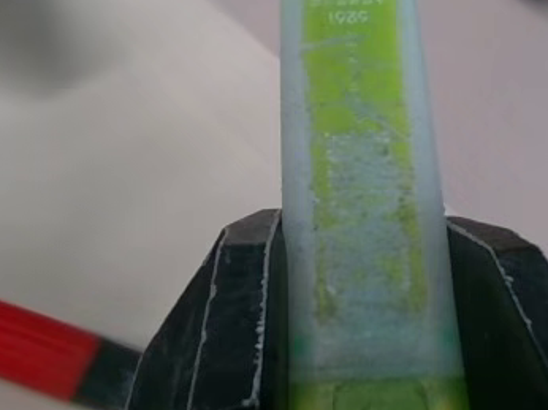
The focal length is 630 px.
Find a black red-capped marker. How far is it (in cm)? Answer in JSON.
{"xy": [40, 353], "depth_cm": 16.0}
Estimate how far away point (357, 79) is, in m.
0.100
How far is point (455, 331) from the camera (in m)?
0.081
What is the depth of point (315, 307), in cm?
8.2
